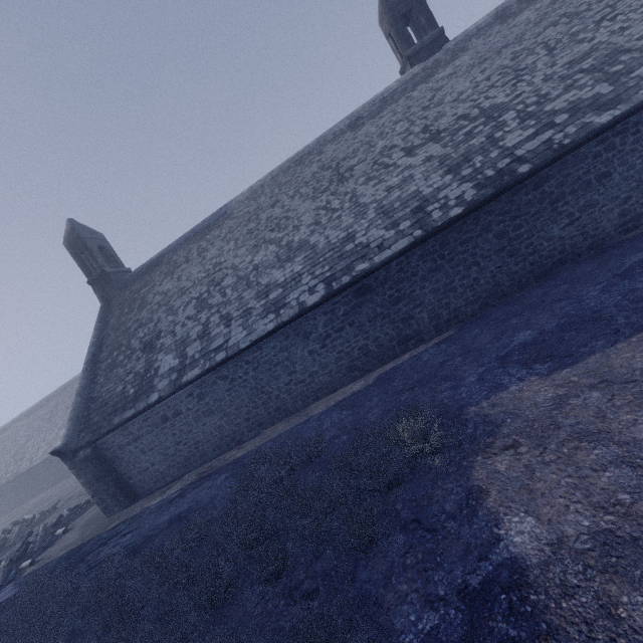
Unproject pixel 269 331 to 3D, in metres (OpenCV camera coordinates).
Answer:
(-1.65, 0.30, 10.27)

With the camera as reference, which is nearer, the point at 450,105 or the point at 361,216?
the point at 361,216

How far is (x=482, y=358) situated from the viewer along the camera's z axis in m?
7.16

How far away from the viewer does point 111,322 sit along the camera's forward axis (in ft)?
51.5

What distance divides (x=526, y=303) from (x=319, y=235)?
22.1 feet

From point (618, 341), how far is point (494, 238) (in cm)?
482

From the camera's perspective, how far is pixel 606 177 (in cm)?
859

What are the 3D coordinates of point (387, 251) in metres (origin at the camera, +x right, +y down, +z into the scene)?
(1.96, -2.08, 9.56)

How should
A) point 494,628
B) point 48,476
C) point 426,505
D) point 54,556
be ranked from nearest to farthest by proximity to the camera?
point 494,628 → point 426,505 → point 54,556 → point 48,476

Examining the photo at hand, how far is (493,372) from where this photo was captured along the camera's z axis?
6.40m

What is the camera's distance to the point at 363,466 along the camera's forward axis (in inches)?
219

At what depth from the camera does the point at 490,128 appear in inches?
398

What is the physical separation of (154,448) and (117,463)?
175cm

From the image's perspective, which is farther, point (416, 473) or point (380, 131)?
point (380, 131)

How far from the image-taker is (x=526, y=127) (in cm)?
940

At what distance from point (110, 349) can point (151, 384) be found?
4.34 meters

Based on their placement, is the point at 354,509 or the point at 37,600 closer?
the point at 354,509

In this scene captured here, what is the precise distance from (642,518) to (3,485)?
1971 inches

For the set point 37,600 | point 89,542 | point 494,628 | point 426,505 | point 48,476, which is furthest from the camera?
point 48,476

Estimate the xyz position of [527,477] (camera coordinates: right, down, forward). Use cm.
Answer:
(251, 190, 392)

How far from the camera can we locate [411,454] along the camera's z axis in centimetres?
507

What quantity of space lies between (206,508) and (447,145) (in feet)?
42.7

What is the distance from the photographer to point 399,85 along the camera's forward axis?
46.6 feet
